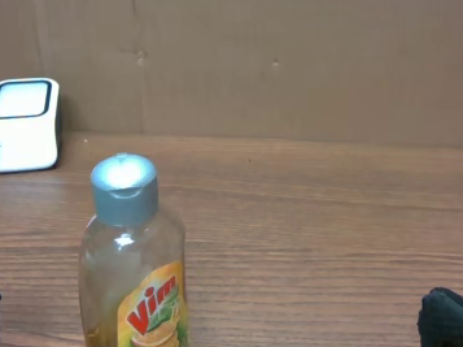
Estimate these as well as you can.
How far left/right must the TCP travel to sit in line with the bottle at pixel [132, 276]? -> Best guess: 43 mm left.
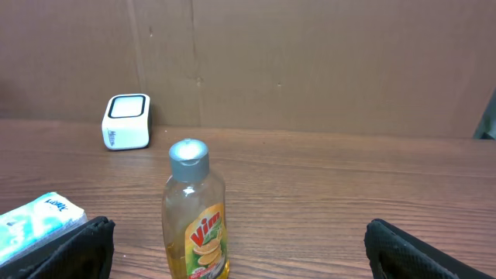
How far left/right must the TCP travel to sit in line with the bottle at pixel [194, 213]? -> Best guess: 43 mm left.
